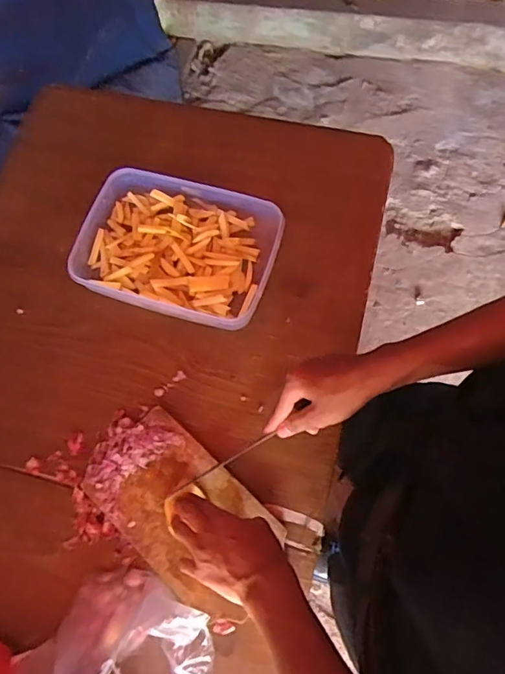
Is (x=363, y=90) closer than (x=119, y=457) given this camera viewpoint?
No

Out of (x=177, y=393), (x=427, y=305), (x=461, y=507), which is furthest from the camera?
(x=427, y=305)

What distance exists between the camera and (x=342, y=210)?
0.775m

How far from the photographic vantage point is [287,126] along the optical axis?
0.844 metres

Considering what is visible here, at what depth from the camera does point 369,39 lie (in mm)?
1884

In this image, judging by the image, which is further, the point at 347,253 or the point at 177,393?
the point at 347,253

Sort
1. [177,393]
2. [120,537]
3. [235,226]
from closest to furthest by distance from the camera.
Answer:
[120,537] < [177,393] < [235,226]

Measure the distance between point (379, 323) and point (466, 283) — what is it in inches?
11.56

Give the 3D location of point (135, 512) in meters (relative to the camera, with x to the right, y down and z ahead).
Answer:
(-0.140, 0.211, 0.616)

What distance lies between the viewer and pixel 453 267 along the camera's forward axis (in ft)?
5.139

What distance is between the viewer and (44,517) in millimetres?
640

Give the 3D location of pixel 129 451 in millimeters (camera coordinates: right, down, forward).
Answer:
(-151, 141, 630)

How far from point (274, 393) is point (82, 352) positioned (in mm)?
274

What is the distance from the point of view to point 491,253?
158.6 cm

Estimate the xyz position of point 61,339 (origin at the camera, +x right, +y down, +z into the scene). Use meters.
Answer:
(-0.268, 0.003, 0.721)

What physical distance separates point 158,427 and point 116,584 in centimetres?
18.3

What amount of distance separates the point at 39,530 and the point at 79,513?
2.18 inches

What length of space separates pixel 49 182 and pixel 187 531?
0.592 metres

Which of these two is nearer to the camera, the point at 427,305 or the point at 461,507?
the point at 461,507

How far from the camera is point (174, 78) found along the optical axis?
194.3 cm

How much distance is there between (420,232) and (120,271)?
46.82 inches

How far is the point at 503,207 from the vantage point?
1.656 m

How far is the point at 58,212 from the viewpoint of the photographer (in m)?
0.806
